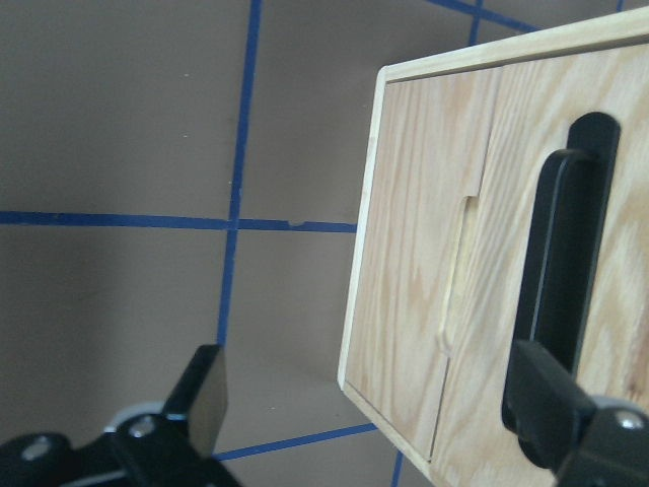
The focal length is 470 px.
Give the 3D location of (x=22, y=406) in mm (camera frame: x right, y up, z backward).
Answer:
(-250, -133, -381)

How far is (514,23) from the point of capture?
0.521 metres

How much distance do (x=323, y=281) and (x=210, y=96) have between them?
0.675ft

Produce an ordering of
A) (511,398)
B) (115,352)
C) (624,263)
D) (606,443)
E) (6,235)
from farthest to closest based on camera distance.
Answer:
(115,352) → (6,235) → (624,263) → (511,398) → (606,443)

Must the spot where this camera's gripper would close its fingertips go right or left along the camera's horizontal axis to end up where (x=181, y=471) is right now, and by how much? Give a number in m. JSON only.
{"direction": "left", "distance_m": 0.037}

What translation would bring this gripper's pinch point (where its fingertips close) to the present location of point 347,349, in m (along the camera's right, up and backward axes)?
(0.004, -0.074, -0.339)

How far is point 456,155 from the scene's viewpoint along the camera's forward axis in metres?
0.358

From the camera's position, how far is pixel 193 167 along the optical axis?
15.77 inches

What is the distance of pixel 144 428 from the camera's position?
9.8cm

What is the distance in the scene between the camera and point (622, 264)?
0.245m

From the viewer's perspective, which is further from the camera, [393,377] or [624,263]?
[393,377]

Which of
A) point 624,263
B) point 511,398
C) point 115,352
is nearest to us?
point 511,398

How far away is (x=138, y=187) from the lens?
0.385 m

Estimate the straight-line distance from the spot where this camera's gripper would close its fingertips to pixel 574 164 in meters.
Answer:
0.165

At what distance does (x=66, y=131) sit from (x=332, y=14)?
244 millimetres

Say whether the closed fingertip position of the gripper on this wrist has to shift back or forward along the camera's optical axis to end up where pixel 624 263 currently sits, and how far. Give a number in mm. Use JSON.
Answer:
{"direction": "forward", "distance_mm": 85}

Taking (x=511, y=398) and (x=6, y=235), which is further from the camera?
(x=6, y=235)

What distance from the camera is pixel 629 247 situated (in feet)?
0.794

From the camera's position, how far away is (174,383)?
1.426 feet

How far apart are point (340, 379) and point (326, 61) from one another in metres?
0.323

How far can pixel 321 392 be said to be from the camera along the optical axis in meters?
0.512

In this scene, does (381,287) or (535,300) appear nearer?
(535,300)

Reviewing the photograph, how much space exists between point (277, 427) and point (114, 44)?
385 millimetres

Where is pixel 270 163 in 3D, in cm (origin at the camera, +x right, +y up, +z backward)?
(-5.7, 7.1, -43.0)

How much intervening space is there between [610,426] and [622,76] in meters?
0.215

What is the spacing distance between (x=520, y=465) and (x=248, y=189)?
11.74 inches

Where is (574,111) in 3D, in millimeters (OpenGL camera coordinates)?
(138, 75, -270)
